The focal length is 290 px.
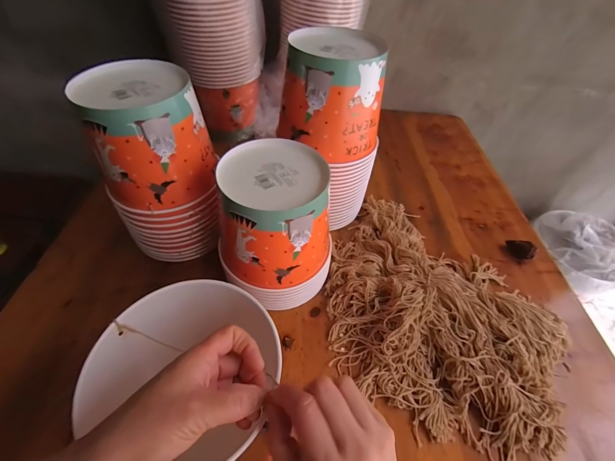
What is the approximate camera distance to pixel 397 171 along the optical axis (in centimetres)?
65.1

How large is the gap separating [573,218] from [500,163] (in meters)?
0.30

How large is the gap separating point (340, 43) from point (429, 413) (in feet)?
1.55

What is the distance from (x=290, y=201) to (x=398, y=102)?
667mm

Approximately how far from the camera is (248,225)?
1.032ft

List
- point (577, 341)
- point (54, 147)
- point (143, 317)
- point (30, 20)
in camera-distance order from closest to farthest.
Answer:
1. point (143, 317)
2. point (577, 341)
3. point (30, 20)
4. point (54, 147)

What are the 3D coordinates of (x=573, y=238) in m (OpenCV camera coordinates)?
(0.828, 0.025, 0.910)

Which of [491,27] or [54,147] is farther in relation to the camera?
[54,147]

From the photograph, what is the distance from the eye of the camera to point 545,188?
106.3 centimetres

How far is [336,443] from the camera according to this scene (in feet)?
0.62

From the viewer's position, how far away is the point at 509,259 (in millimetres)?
515

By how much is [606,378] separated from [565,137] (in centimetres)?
81.8

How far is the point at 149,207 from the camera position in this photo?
38.1cm

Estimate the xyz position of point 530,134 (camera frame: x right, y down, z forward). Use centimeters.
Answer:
(68.3, -29.3, 89.6)

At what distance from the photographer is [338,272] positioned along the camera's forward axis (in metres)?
0.46

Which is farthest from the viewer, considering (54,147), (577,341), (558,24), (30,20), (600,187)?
(54,147)

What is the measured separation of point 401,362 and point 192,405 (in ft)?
0.88

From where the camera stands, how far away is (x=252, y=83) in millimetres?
614

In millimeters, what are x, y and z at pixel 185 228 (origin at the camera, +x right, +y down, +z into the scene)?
(-179, -3, 431)

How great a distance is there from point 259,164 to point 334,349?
0.860 feet

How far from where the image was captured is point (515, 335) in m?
0.37

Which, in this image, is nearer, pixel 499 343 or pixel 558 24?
pixel 499 343

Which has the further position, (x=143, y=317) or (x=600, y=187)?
(x=600, y=187)
